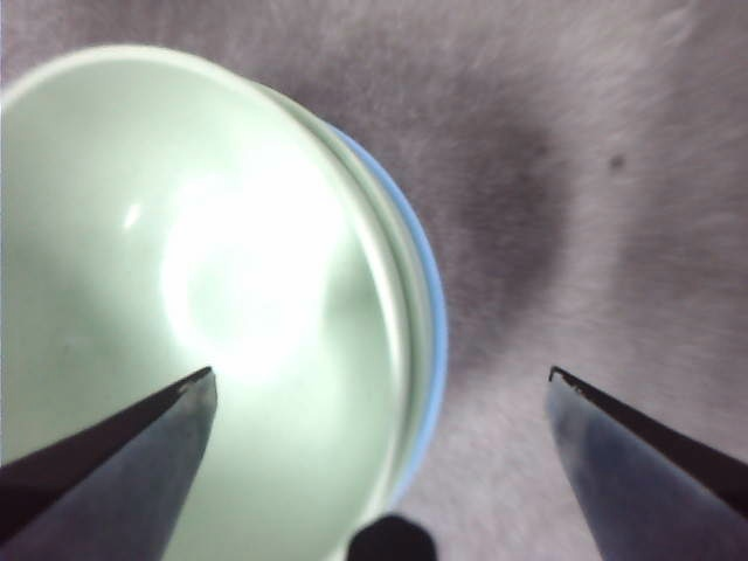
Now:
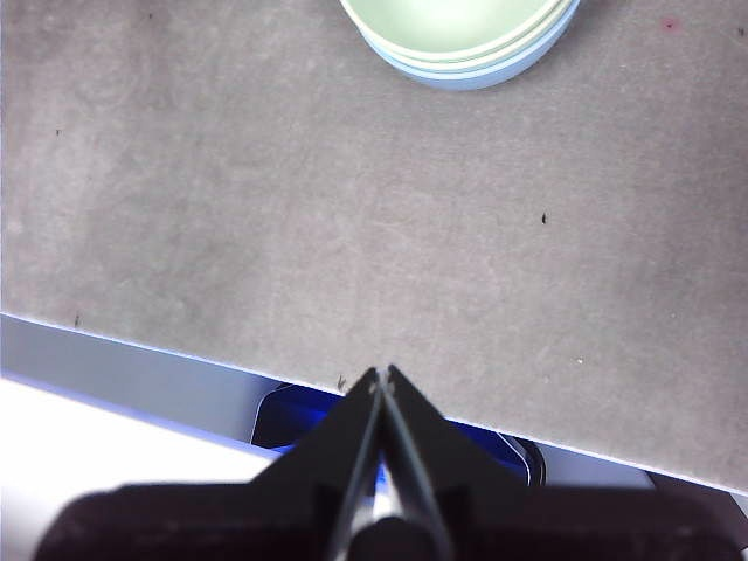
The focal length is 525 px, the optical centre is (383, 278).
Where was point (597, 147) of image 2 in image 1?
out of view
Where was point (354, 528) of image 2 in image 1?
on the gripper
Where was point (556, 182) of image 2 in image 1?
out of view
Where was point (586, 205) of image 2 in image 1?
out of view
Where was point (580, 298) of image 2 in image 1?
out of view
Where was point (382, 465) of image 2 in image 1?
on the gripper
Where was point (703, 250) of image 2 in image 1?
out of view
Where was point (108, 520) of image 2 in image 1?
on the gripper
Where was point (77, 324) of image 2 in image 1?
out of view
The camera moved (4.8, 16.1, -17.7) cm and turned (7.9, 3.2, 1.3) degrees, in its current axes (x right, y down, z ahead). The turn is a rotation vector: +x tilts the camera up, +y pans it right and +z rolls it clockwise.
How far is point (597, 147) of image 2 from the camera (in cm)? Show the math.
Same point in image 1: out of view, so can't triangulate
Estimated depth ≈ 31.1 cm
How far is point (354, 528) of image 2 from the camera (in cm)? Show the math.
Same point in image 1: it moves with the camera, so can't triangulate
Estimated depth ≈ 8.9 cm
